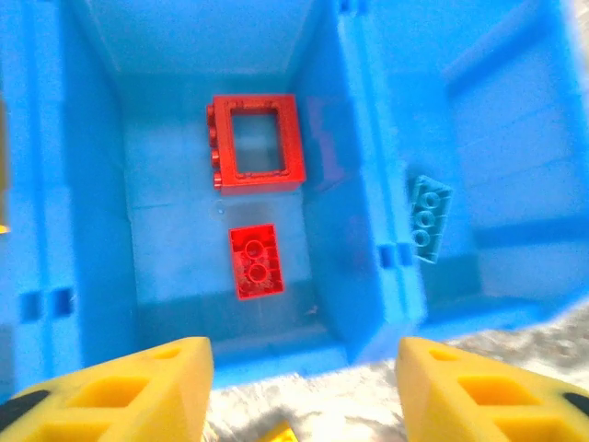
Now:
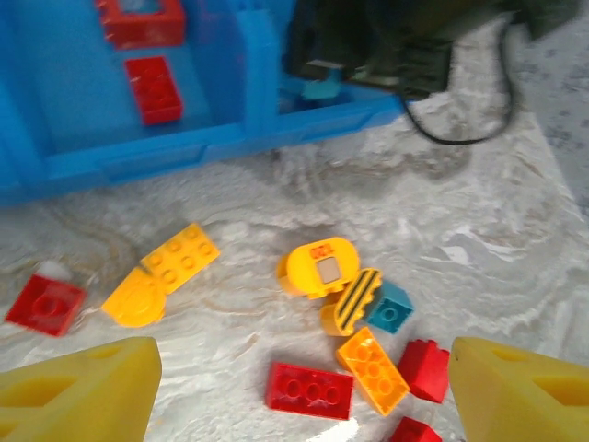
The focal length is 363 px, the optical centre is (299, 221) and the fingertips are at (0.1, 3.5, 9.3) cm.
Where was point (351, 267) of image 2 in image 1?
out of view
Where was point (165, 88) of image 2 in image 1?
[268, 267]
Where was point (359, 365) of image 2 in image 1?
out of view
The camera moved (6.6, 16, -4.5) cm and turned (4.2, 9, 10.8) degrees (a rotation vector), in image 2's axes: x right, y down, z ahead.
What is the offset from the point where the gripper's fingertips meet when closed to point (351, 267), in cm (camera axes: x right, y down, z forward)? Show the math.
In image 1: out of view, so can't triangulate
Depth by eye ≈ 29.6 cm
Right of the camera = (x - centre x) · depth / focal length = (351 - 299) · 29.6 / 363 = 4.2 cm
Down from the camera = (y - centre y) · depth / focal length = (267 - 221) · 29.6 / 363 = 3.8 cm
From the fingertips = (right, down, depth) - fingertips = (4.2, 3.8, 29.6) - (0.1, 3.5, 9.3) = (4.1, 0.3, 20.3) cm
Is that point where the fingertips would close? no
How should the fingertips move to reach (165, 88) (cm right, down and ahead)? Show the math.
In image 1: (268, 267)
Lens distortion: small
With the camera's turn undone = (268, 267) rotated by (-4.2, -9, -10.8) degrees = (221, 306)
Disparity in y = 306 - 88 = 218 px
Pixels from centre = 306 - 221 = 85 px
Depth = (focal length · move down - pixels from centre · move ahead) / disparity = (363 · 16 - 85 · (-4.5)) / 218 = (5808 - (-382.5)) / 218 = 6190.5 / 218 = 28.4 cm
Right of the camera = (x - centre x) · depth / focal length = (165 - 299) · 28.4 / 363 = -10.5 cm
Down from the camera = (y - centre y) · depth / focal length = (88 - 221) · 28.4 / 363 = -10.4 cm
From the fingertips = (right, down, depth) - fingertips = (-10.5, -10.4, 28.4) - (0.1, 3.5, 9.3) = (-10.6, -13.9, 19.1) cm
Is that point where the fingertips would close? no
